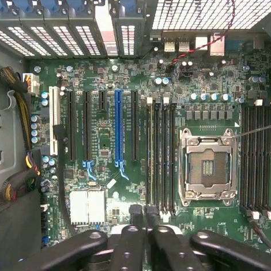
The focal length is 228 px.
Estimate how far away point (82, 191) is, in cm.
30.1
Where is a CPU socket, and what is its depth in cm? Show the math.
Position in the image: (207, 168)
Endpoints: (207, 136), (207, 199)
Apparent size = 199 - 136 = 63 px
Physical size: about 8.4 cm
Distance from the camera = focal length * physical size / apparent size = 228 * 8.4 / 63 = 30.4 cm
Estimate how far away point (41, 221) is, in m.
0.296
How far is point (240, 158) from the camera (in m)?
0.301
